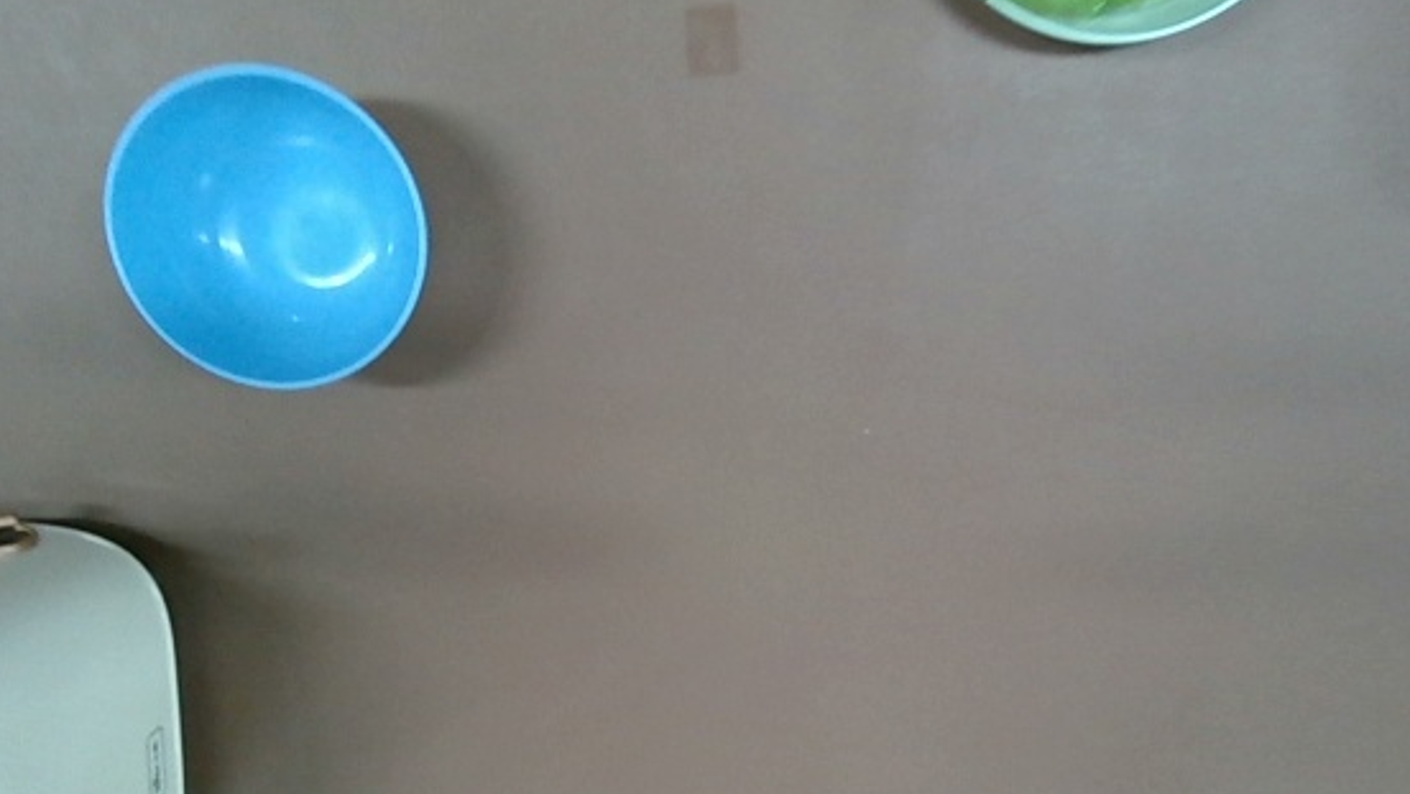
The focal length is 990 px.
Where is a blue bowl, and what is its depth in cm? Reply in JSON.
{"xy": [269, 241], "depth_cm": 46.2}
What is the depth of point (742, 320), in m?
0.486
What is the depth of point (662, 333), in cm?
48.7
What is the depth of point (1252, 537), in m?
0.525
